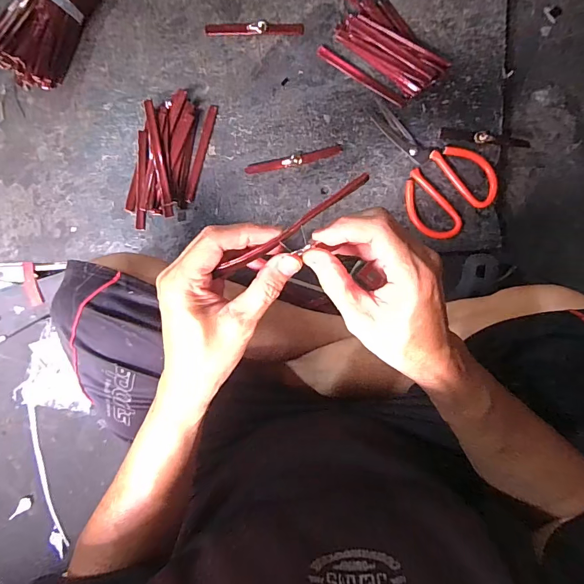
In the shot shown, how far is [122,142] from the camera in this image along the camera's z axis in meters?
0.596

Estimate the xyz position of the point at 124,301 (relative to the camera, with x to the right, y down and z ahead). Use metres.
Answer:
(-0.176, 0.010, 0.413)

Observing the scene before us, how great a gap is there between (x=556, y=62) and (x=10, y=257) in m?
0.872

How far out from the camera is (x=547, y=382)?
1.300 ft

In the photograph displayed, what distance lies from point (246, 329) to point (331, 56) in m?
0.479

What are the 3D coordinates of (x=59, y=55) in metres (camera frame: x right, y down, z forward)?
(-0.339, -0.344, 0.570)

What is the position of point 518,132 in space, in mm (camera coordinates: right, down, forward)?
(338, -238, 583)

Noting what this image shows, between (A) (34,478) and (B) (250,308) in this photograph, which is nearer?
(B) (250,308)

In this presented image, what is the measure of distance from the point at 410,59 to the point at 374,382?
1.440 feet

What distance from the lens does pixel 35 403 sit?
600mm

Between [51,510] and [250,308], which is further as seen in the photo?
[51,510]

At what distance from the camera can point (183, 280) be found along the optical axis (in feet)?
0.863

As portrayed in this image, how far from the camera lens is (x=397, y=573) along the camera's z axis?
243 mm

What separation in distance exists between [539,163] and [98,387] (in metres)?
0.671

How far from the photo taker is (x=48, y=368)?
592 millimetres

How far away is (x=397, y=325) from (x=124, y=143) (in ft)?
1.722

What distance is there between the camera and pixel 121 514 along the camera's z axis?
1.038 ft

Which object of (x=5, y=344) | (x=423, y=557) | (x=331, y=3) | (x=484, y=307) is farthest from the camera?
(x=5, y=344)

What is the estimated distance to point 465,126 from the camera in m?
0.557

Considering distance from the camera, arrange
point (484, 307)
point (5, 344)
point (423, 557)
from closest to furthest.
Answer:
point (423, 557), point (484, 307), point (5, 344)

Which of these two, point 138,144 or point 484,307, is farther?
point 138,144

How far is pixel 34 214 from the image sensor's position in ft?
2.003

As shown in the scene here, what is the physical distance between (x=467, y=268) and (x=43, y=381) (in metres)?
0.641
